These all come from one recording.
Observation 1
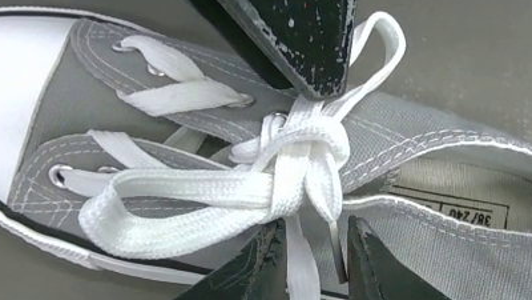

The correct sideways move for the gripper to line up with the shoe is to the left.
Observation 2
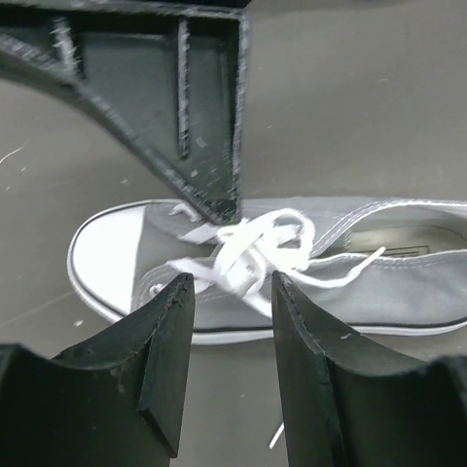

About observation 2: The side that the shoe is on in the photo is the right.
